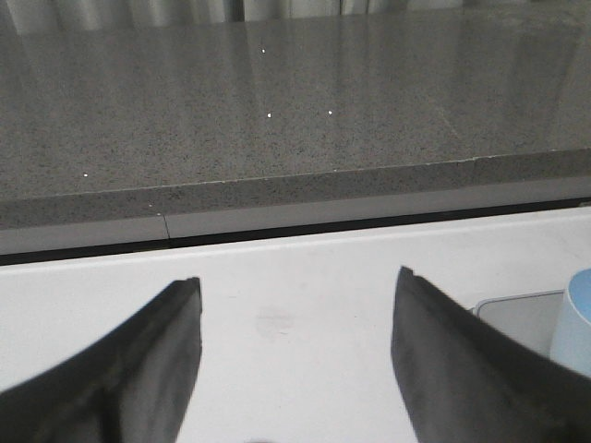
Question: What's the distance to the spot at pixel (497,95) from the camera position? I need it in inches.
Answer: 26.0 inches

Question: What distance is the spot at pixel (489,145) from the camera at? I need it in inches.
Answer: 21.6 inches

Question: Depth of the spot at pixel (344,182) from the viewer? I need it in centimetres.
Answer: 52.4 centimetres

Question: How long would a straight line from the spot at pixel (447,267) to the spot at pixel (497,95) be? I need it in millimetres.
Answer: 293 millimetres

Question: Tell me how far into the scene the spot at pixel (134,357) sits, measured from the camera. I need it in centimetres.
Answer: 7.9 centimetres

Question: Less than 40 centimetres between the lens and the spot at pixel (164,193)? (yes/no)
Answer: no

